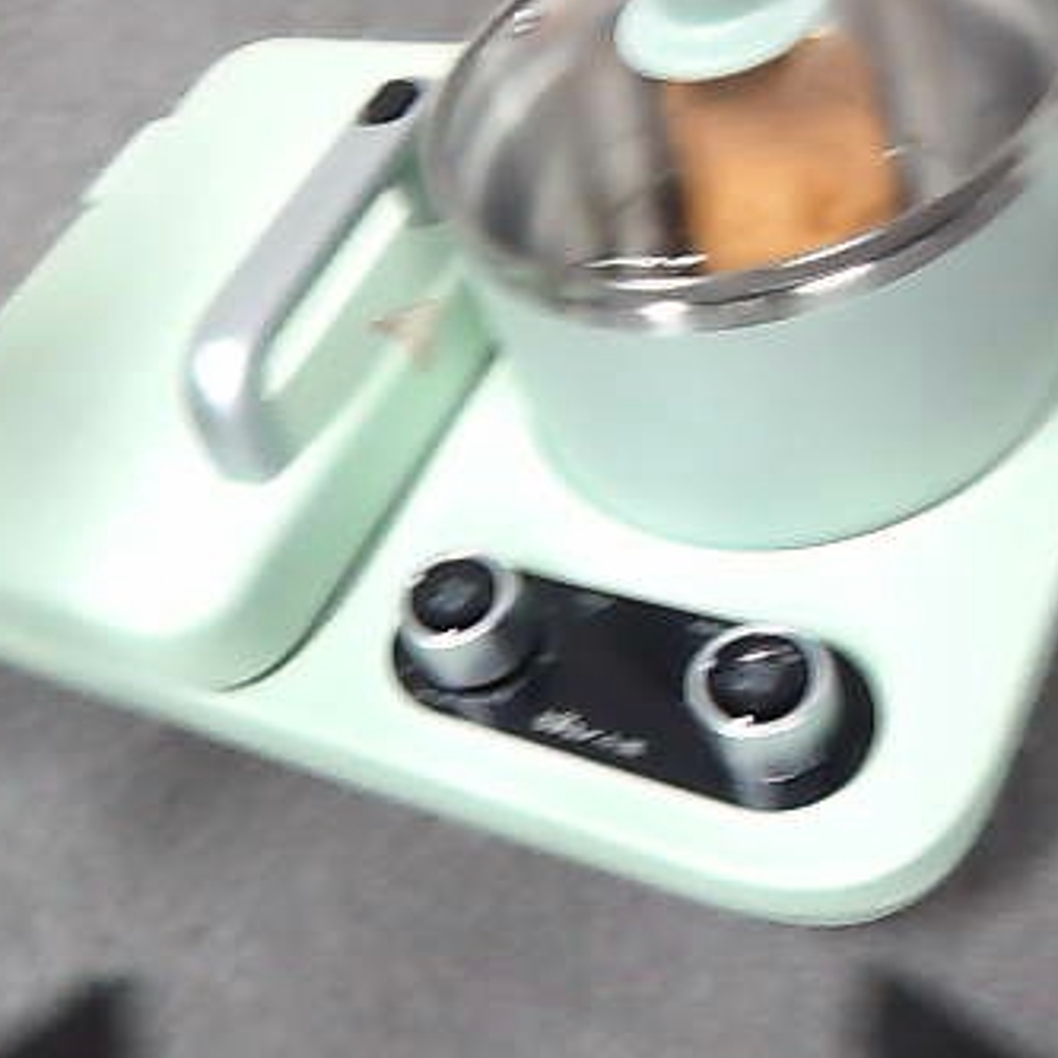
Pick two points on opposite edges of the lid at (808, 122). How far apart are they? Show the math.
Physical span ≈ 15.2 cm
Opposite edges: (430, 122), (1050, 122)
Span in pixels = 1050 − 430 = 620 px
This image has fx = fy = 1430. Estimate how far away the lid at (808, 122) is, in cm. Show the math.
Depth = focal length × physical span ÷ span in pixels = 1430 × 15.2 ÷ 620 = 35.1 cm
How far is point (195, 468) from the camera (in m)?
0.41
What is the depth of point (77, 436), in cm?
43.4
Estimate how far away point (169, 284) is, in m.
0.47
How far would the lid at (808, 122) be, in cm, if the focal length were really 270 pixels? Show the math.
Depth = focal length × physical span ÷ span in pixels = 270 × 15.2 ÷ 620 = 6.6 cm
